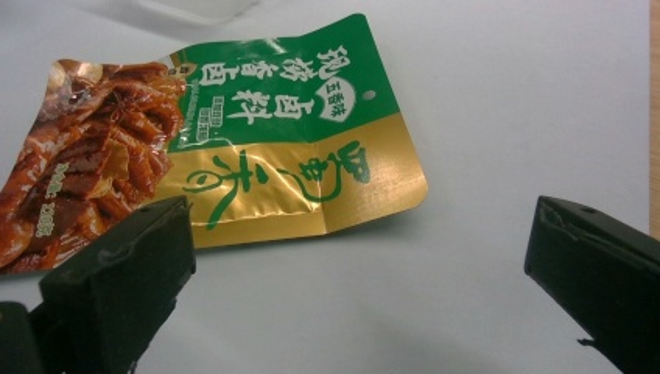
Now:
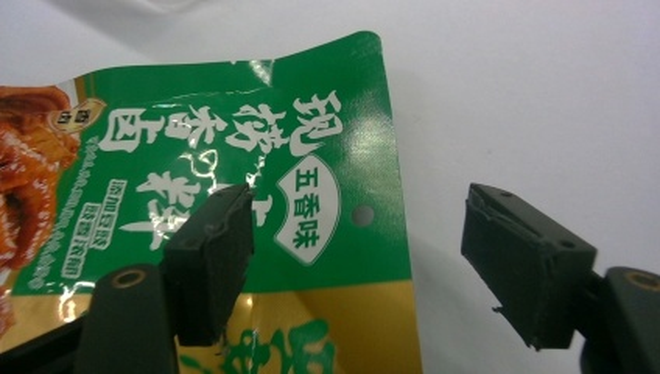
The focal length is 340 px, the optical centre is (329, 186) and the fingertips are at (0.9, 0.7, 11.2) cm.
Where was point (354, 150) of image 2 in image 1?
[358, 70]
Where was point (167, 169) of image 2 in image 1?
[248, 88]
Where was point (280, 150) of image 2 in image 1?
[313, 78]
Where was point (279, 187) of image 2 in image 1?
[317, 94]
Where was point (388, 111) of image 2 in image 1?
[375, 50]
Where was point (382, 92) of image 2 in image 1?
[370, 42]
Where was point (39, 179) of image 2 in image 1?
[164, 103]
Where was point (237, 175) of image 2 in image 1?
[290, 91]
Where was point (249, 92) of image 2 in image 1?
[288, 52]
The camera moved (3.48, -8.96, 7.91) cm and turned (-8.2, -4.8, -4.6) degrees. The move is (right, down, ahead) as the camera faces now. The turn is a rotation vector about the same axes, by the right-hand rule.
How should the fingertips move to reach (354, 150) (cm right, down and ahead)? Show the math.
In image 1: (358, 70)
Lens distortion: small
With the camera's turn undone = (358, 70) rotated by (8.2, 4.8, 4.6) degrees = (402, 15)
Disparity in y = 15 - 150 = -135 px
Pixels from centre = 15 - 186 = -171 px
Depth = (focal length * move down - pixels from centre * move ahead) / disparity = (340 * (-8.96) - (-171) * 7.91) / (-135) = (-3046.4 - (-1352.61)) / (-135) = -1693.79 / (-135) = 12.5 cm
Right of the camera = (x - centre x) * depth / focal length = (354 - 329) * 12.5 / 340 = 0.9 cm
Down from the camera = (y - centre y) * depth / focal length = (150 - 186) * 12.5 / 340 = -1.3 cm
From the fingertips = (right, down, depth) - fingertips = (0.9, -1.3, 12.5) - (0.9, 0.7, 11.2) = (0.0, -2.0, 1.3) cm
Would the fingertips close on that exact spot? no
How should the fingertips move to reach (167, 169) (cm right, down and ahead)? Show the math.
In image 1: (248, 88)
Lens distortion: small
With the camera's turn undone = (248, 88) rotated by (8.2, 4.8, 4.6) degrees = (284, 29)
Disparity in y = 29 - 169 = -140 px
Pixels from centre = 29 - 186 = -157 px
Depth = (focal length * move down - pixels from centre * move ahead) / disparity = (340 * (-8.96) - (-157) * 7.91) / (-140) = (-3046.4 - (-1241.87)) / (-140) = -1804.53 / (-140) = 12.9 cm
Right of the camera = (x - centre x) * depth / focal length = (167 - 329) * 12.9 / 340 = -6.1 cm
Down from the camera = (y - centre y) * depth / focal length = (169 - 186) * 12.9 / 340 = -0.6 cm
From the fingertips = (right, down, depth) - fingertips = (-6.1, -0.6, 12.9) - (0.9, 0.7, 11.2) = (-7.0, -1.3, 1.7) cm
Would the fingertips close on that exact spot? no
